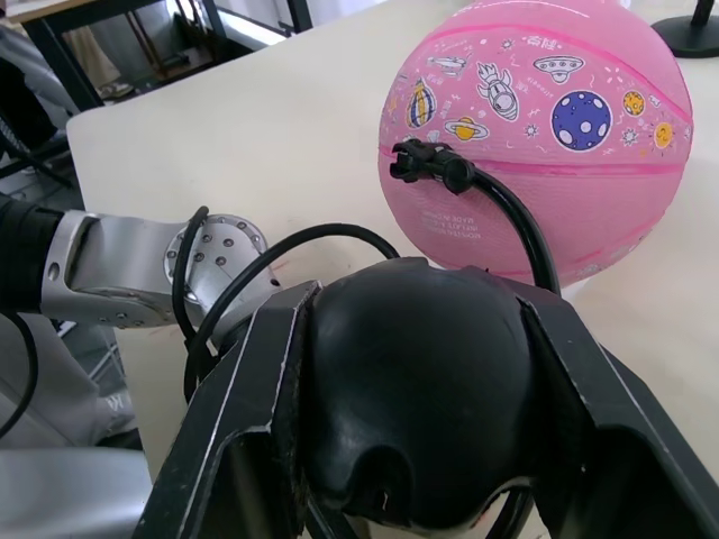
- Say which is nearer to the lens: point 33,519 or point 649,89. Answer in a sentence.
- Between point 33,519 and point 649,89, the one that comes first in depth is point 649,89.
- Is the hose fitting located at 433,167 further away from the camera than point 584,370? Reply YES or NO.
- YES
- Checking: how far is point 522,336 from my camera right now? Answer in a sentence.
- The estimated depth of point 522,336 from the camera is 0.070 meters.
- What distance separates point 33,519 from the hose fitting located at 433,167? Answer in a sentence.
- distance from point 33,519 to the hose fitting located at 433,167 is roughly 0.408 meters
